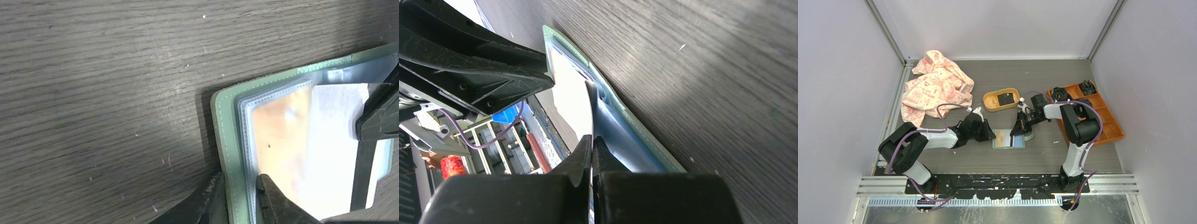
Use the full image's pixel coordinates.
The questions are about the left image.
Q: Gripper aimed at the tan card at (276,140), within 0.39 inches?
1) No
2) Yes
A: 1
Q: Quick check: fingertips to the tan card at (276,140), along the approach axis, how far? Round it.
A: 1 inch.
